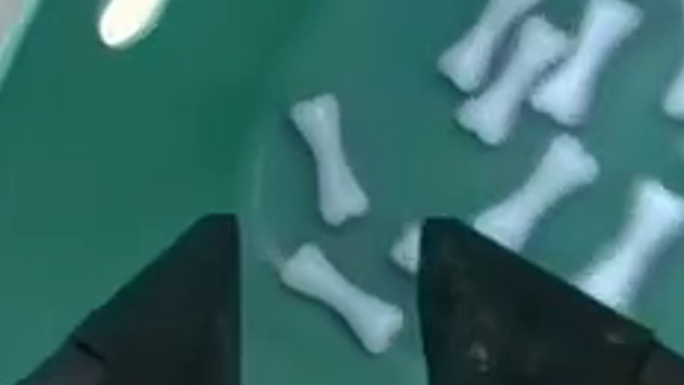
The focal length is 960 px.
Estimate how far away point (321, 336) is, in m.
0.183
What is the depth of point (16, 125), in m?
0.137
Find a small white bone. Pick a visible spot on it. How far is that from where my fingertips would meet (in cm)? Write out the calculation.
Where the fingertips would meet: pixel (334, 260), depth: about 11.0 cm
Small white bone: pixel (312, 276), depth: about 18.6 cm
Ahead = object depth - fingertip depth = 18.6 - 11.0 = 7.6 cm
Right of the fingertips: about 0.3 cm
Down from the fingertips: about 1.7 cm
Total distance = sqrt(ahead^2 + right^2 + down^2) = sqrt(7.6^2 + 0.3^2 + 1.7^2) = 7.8 cm
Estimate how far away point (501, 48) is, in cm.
17.9
